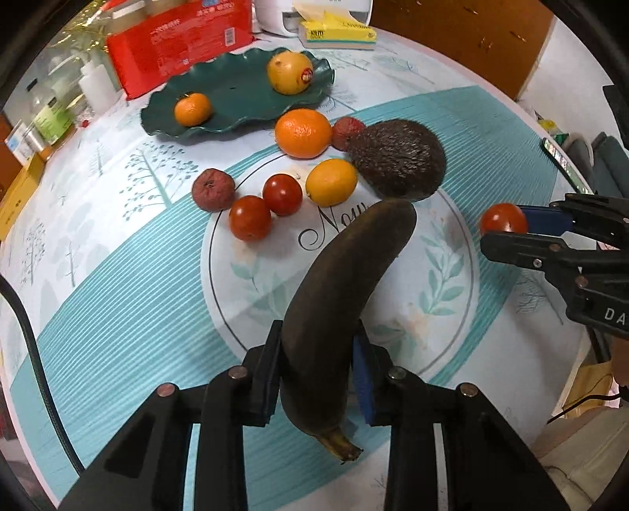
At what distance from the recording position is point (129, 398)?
0.368 ft

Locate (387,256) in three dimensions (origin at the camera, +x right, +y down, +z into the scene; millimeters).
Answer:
(37, -5, 116)

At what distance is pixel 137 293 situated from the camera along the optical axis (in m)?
0.14

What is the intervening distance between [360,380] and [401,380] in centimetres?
1.7

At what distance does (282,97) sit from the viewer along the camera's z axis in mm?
219

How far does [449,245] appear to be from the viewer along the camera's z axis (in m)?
0.16

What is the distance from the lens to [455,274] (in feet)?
0.50

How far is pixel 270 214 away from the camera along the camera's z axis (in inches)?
5.89

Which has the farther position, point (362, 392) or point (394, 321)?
point (394, 321)

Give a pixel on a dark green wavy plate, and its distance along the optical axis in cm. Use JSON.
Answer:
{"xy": [244, 105], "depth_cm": 21.2}

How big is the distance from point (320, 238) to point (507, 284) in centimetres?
15.7

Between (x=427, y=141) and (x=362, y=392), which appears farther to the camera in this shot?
(x=427, y=141)

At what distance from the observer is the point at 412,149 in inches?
5.02

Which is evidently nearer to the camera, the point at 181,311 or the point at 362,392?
the point at 362,392

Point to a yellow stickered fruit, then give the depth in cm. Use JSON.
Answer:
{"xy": [289, 72], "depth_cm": 19.2}

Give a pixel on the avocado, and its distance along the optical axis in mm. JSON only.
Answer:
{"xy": [397, 157], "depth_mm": 129}

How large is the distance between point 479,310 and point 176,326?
0.21 metres

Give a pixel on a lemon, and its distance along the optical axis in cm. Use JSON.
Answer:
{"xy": [331, 182], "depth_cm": 14.6}

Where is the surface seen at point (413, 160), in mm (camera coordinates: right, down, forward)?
(61, -64, 128)

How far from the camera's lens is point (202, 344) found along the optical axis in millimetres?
131

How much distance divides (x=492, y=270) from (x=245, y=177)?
8.29 inches

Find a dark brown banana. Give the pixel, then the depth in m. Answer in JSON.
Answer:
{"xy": [346, 283], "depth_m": 0.102}

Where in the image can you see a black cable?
[35,353]
